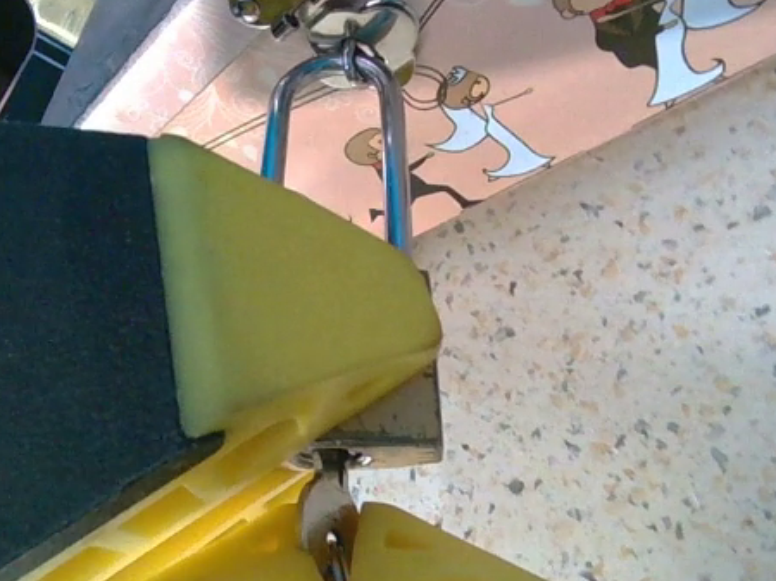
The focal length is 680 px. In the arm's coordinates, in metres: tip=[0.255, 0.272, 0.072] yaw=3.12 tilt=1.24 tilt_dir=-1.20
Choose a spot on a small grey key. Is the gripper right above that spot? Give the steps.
Small grey key: pixel (330, 504)
Spot straight below the gripper: (341, 549)
Gap right in the picture ~ 0.007 m
Gap up in the picture ~ 0.003 m
Picture right, in the arm's axes = (cos(yaw), sin(yaw)) = (cos(3.12), sin(3.12)) = (-1.000, 0.022)
Picture up, in the arm's axes = (-sin(yaw), cos(yaw)) = (-0.022, -1.000)
Move = gap right * picture right + gap up * picture up = 0.007 * (-1.000, 0.022) + 0.003 * (-0.022, -1.000) = (-0.007, -0.003) m
Target = tip + move = (0.255, 0.272) + (-0.007, -0.003) = (0.248, 0.269) m
Distance to move = sqrt((-0.007)**2 + (-0.003)**2) = 0.008 m
Lined up (within 0.02 m)? 0.008 < 0.02, so yes
